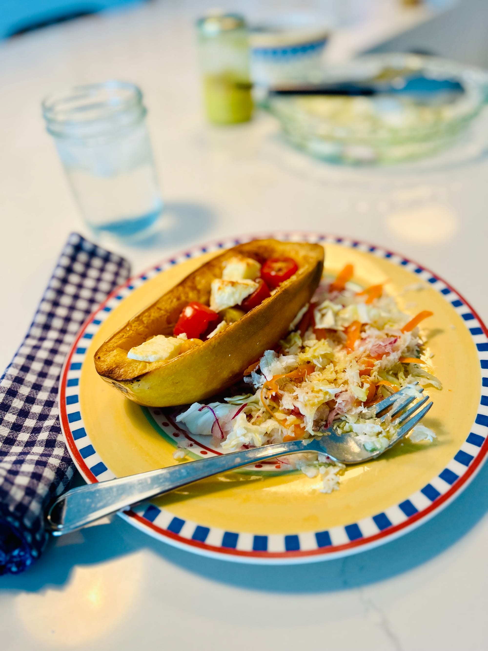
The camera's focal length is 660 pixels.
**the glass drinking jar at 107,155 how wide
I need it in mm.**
65 millimeters wide.

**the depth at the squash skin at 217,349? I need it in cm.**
It's 31.0 centimeters away.

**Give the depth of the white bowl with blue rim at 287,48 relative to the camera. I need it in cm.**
Its depth is about 68.7 centimeters.

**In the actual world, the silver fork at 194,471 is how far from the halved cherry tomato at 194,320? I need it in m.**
Around 0.088 meters.

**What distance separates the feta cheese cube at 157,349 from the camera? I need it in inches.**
About 12.2 inches from the camera.

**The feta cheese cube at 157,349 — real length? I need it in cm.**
Best guess, 2.7 centimeters.

